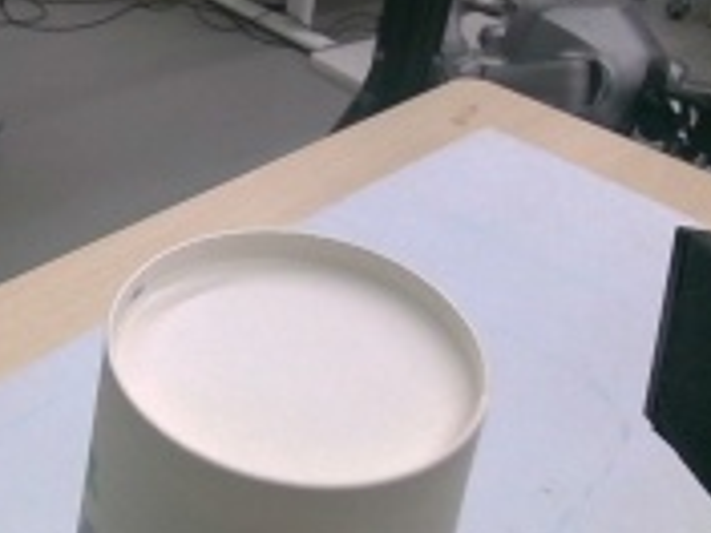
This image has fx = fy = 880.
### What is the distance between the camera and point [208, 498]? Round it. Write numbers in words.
Eleven centimetres.

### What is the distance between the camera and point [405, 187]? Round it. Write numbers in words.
Fifty-four centimetres.

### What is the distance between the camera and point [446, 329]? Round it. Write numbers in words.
Thirteen centimetres.

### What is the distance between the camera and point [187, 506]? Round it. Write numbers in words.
Eleven centimetres.

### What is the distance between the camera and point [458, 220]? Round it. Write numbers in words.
Fifty-two centimetres.

